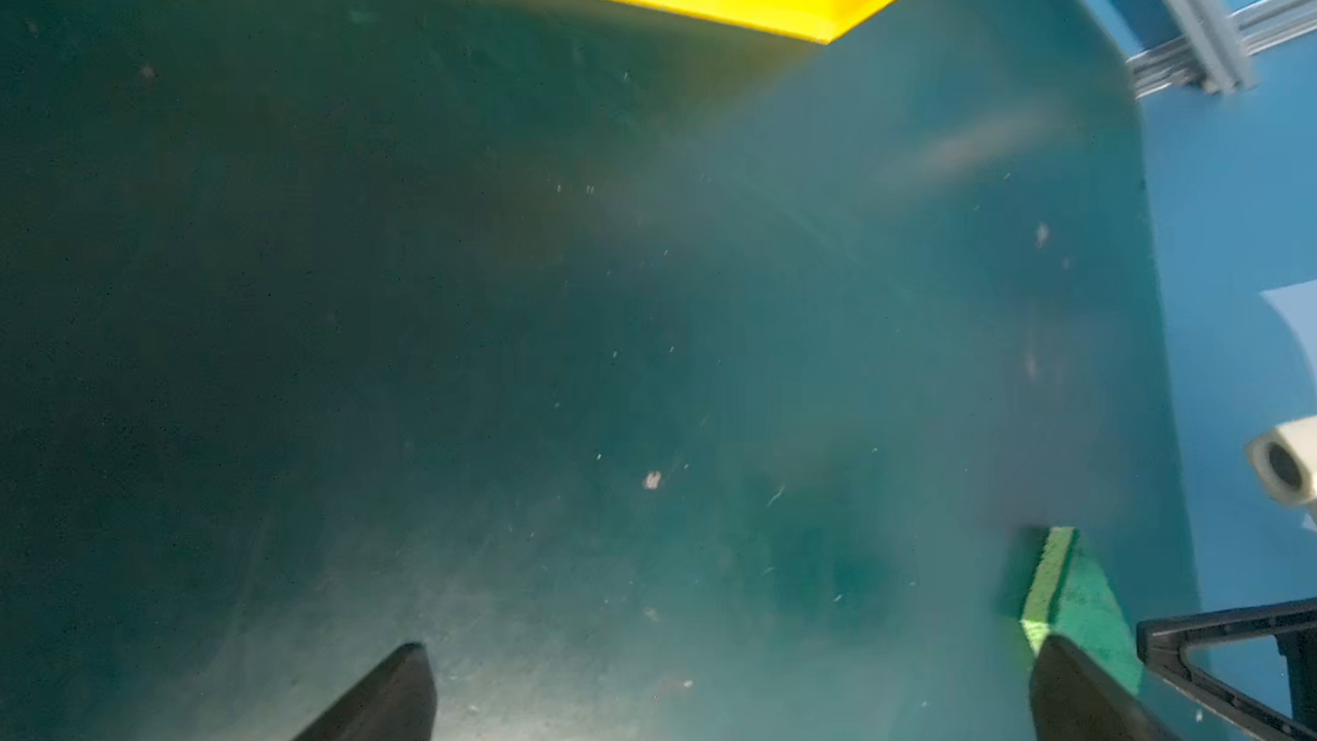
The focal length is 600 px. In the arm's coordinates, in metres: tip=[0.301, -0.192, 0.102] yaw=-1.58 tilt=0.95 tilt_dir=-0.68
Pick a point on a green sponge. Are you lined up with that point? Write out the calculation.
Green sponge: at (1071, 601)
Going straight down, the gripper lands at: (497, 590)
Gap right in the image ≈ 0.338 m
Gap up in the image ≈ -0.044 m
Image right, in the arm's axes = (cos(yaw), sin(yaw)) = (cos(-1.58), sin(-1.58)) = (-0.009, -1.000)
Image up, in the arm's axes = (-sin(yaw), cos(yaw)) = (1.000, -0.009)
Move = gap right · image right + gap up · image up = 0.338 · (-0.009, -1.000) + (-0.044) · (1.000, -0.009) = (-0.047, -0.338) m
Target = tip + move = (0.301, -0.192) + (-0.047, -0.338) = (0.254, -0.530) m
Length of the move = √((-0.047)² + (-0.338)²) = 0.341 m
Lined up (within 0.02 m)? 0.341 ≥ 0.02, so no
